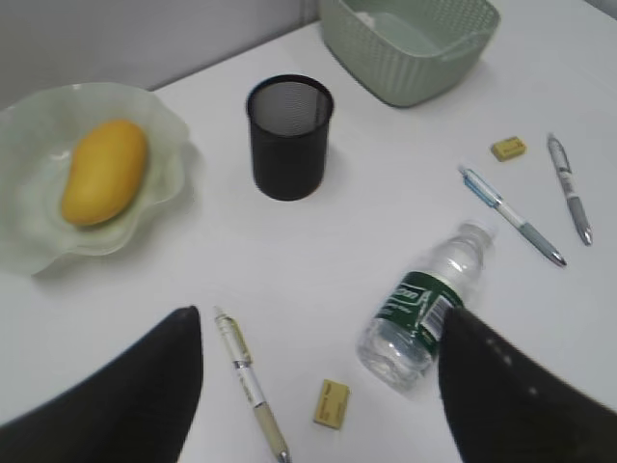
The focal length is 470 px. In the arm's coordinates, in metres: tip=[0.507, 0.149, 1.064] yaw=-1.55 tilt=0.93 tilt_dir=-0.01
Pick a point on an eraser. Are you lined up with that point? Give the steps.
Eraser: pixel (335, 393)
Where the gripper would land if lowered vertically: (297, 459)
Error right in the image ≈ 0.029 m
Error up in the image ≈ 0.045 m
Image right, in the arm's axes = (cos(yaw), sin(yaw)) = (cos(-1.55), sin(-1.55)) = (0.021, -1.000)
Image up, in the arm's axes = (-sin(yaw), cos(yaw)) = (1.000, 0.021)
Move = error right × image right + error up × image up = 0.029 × (0.021, -1.000) + 0.045 × (1.000, 0.021) = (0.046, -0.028) m
New position = tip + move = (0.507, 0.149) + (0.046, -0.028) = (0.553, 0.121) m
Distance to move = √(0.046² + (-0.028)²) = 0.054 m
Lined up (within 0.02 m)? 0.054 ≥ 0.02, so no
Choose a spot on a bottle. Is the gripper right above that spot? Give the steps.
Bottle: pixel (399, 341)
Where the gripper would land if lowered vertically: (297, 459)
Error right in the image ≈ 0.076 m
Error up in the image ≈ 0.075 m
Image right, in the arm's axes = (cos(yaw), sin(yaw)) = (cos(-1.55), sin(-1.55)) = (0.021, -1.000)
Image up, in the arm's axes = (-sin(yaw), cos(yaw)) = (1.000, 0.021)
Move = error right × image right + error up × image up = 0.076 × (0.021, -1.000) + 0.075 × (1.000, 0.021) = (0.077, -0.074) m
New position = tip + move = (0.507, 0.149) + (0.077, -0.074) = (0.584, 0.075) m
Distance to move = √(0.077² + (-0.074)²) = 0.107 m
Lined up (within 0.02 m)? 0.107 ≥ 0.02, so no
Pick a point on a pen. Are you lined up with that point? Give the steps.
Pen: pixel (487, 193)
Where the gripper would land if lowered vertically: (297, 459)
Error right in the image ≈ 0.193 m
Error up in the image ≈ 0.247 m
Image right, in the arm's axes = (cos(yaw), sin(yaw)) = (cos(-1.55), sin(-1.55)) = (0.021, -1.000)
Image up, in the arm's axes = (-sin(yaw), cos(yaw)) = (1.000, 0.021)
Move = error right × image right + error up × image up = 0.193 × (0.021, -1.000) + 0.247 × (1.000, 0.021) = (0.251, -0.188) m
New position = tip + move = (0.507, 0.149) + (0.251, -0.188) = (0.758, -0.039) m
Distance to move = √(0.251² + (-0.188)²) = 0.314 m
Lined up (within 0.02 m)? 0.314 ≥ 0.02, so no
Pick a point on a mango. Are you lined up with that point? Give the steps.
Mango: pixel (108, 164)
Where the gripper would land if lowered vertically: (297, 459)
Error right in the image ≈ -0.181 m
Error up in the image ≈ 0.238 m
Image right, in the arm's axes = (cos(yaw), sin(yaw)) = (cos(-1.55), sin(-1.55)) = (0.021, -1.000)
Image up, in the arm's axes = (-sin(yaw), cos(yaw)) = (1.000, 0.021)
Move = error right × image right + error up × image up = -0.181 × (0.021, -1.000) + 0.238 × (1.000, 0.021) = (0.234, 0.186) m
New position = tip + move = (0.507, 0.149) + (0.234, 0.186) = (0.741, 0.335) m
Distance to move = √(0.234² + 0.186²) = 0.299 m
Lined up (within 0.02 m)? 0.299 ≥ 0.02, so no
